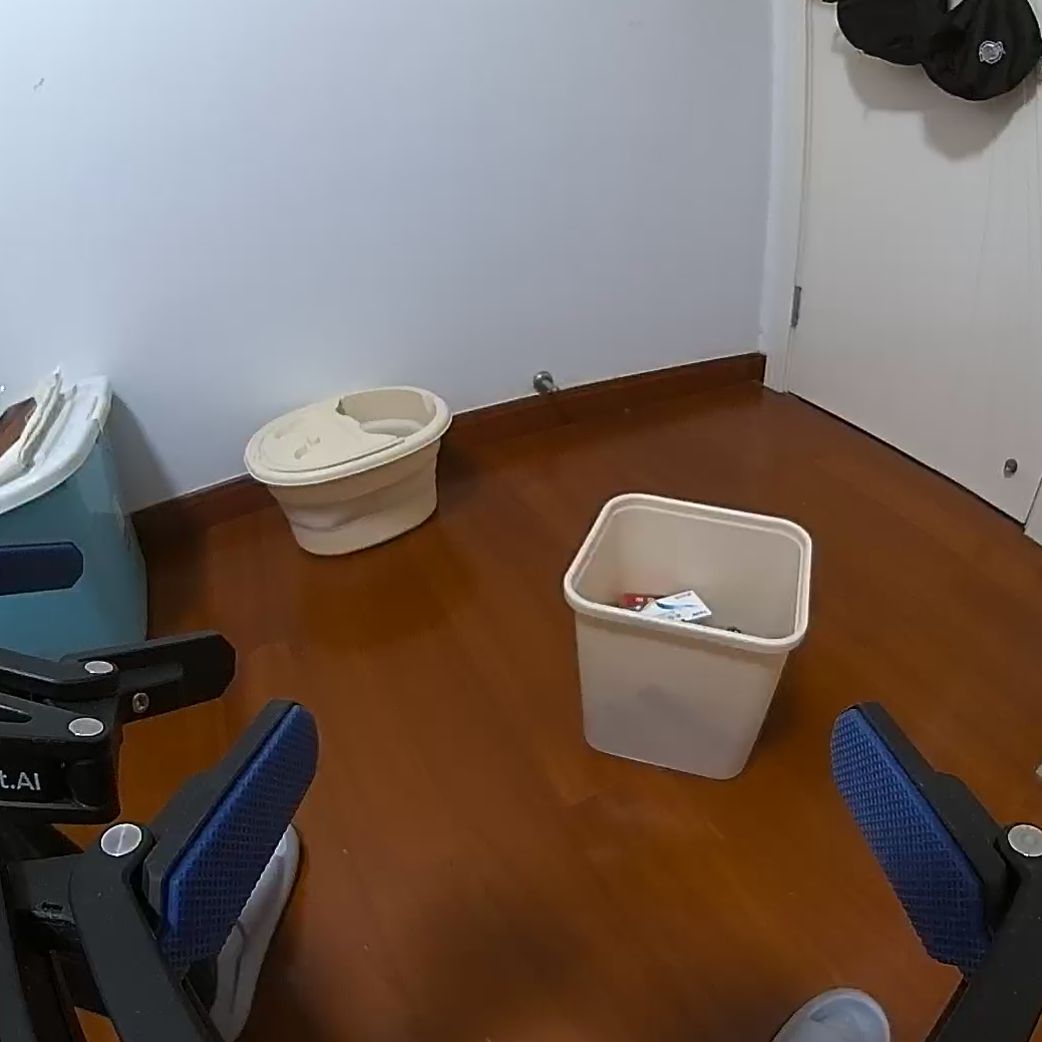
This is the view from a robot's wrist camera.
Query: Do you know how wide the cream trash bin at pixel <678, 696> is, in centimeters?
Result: Approximately 20.7 cm.
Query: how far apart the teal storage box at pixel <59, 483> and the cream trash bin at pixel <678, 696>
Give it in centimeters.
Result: Somewhere around 82.4 cm.
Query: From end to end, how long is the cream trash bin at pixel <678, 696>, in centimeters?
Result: Approximately 31.0 cm.
